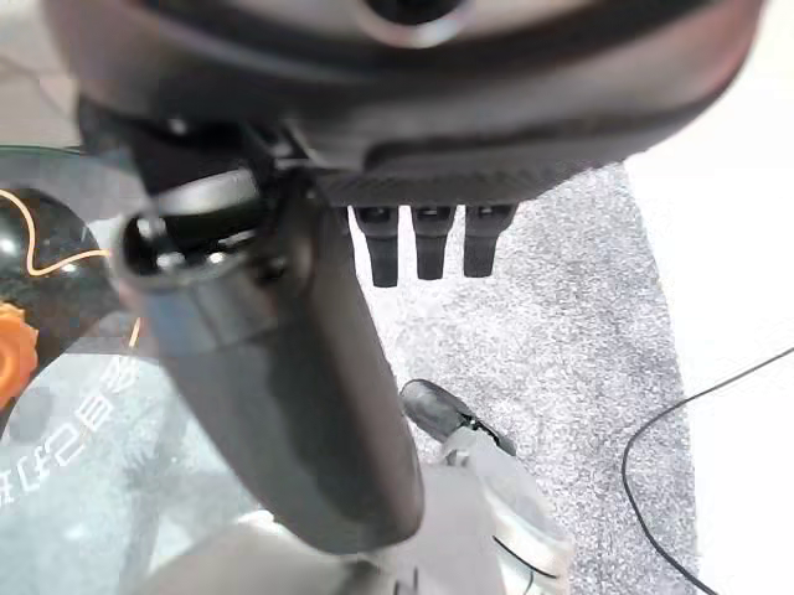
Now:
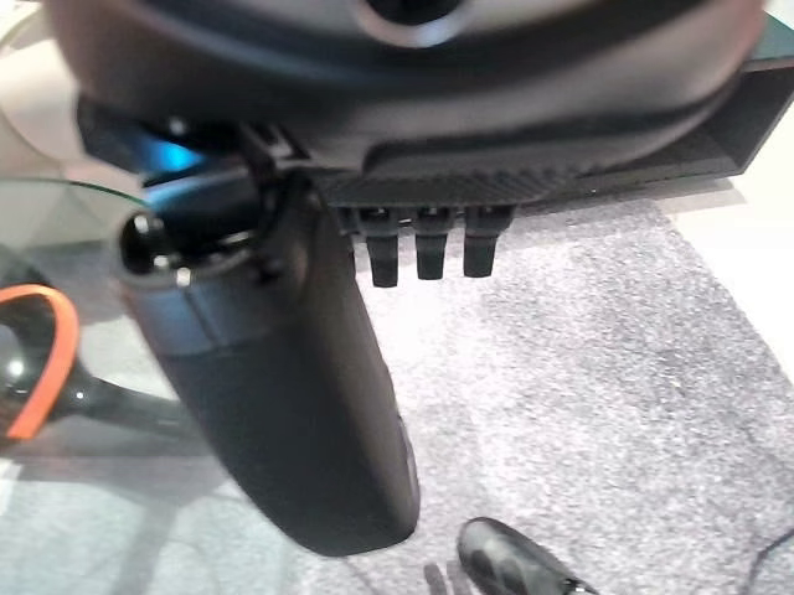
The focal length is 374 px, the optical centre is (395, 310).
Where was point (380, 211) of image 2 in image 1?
on the gripper
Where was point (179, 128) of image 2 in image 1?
on the gripper
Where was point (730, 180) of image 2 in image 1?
hidden
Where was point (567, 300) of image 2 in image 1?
hidden
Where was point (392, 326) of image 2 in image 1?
hidden
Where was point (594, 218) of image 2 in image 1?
hidden
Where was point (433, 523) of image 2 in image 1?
hidden
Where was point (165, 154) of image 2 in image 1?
moved
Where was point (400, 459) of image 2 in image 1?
on the gripper
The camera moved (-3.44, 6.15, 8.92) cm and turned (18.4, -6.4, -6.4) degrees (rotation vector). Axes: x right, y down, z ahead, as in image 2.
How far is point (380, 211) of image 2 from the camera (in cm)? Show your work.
Same point in image 1: it moves with the camera, so can't triangulate
Depth ~ 12.5 cm
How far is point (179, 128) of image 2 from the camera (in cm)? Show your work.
Same point in image 1: it moves with the camera, so can't triangulate
Depth ~ 4.8 cm
